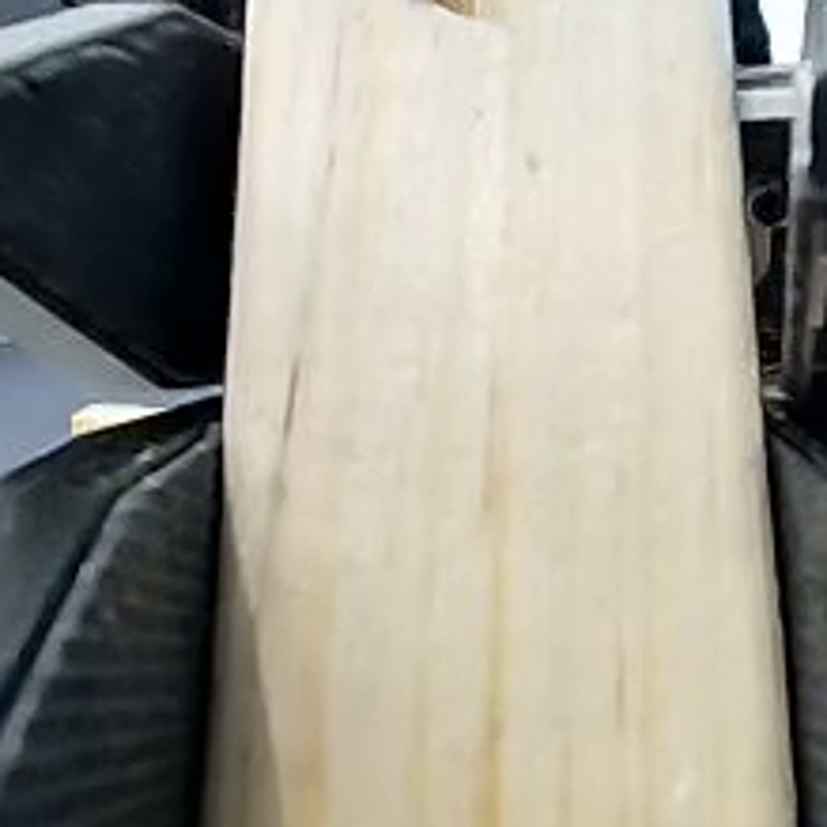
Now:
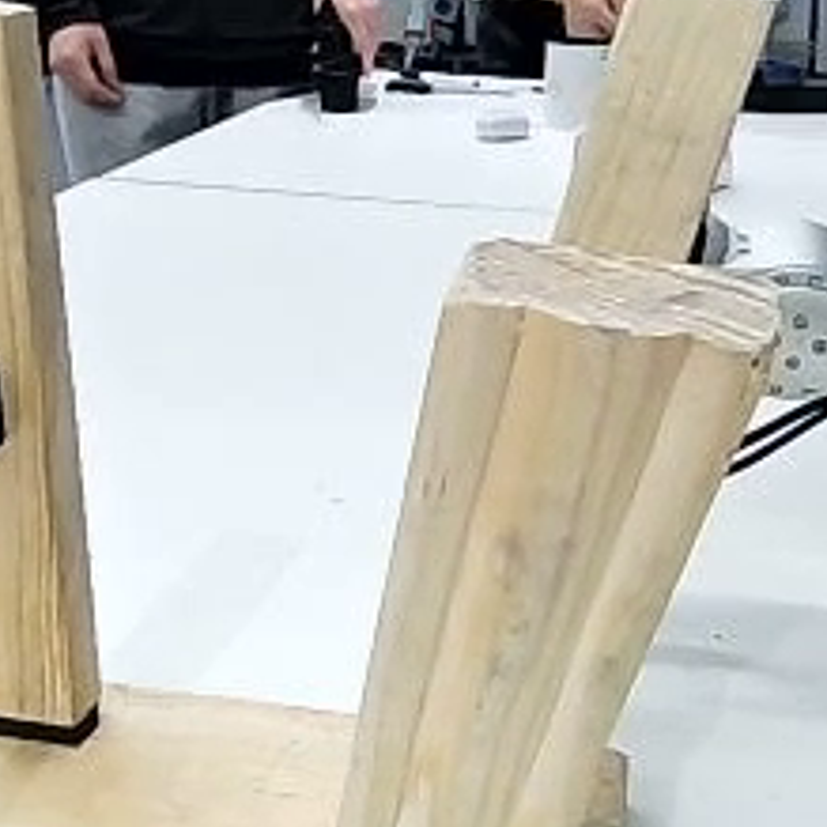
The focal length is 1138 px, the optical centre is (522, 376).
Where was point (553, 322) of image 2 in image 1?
moved
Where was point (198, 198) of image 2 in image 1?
hidden
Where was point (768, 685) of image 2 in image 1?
out of view
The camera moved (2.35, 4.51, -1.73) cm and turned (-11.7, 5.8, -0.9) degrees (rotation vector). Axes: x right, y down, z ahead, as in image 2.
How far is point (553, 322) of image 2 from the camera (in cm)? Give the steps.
Same point in image 1: it moved, so can't triangulate
Depth ~ 17.7 cm
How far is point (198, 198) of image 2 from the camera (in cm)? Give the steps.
Same point in image 1: hidden, so can't triangulate
Depth ~ 94.2 cm
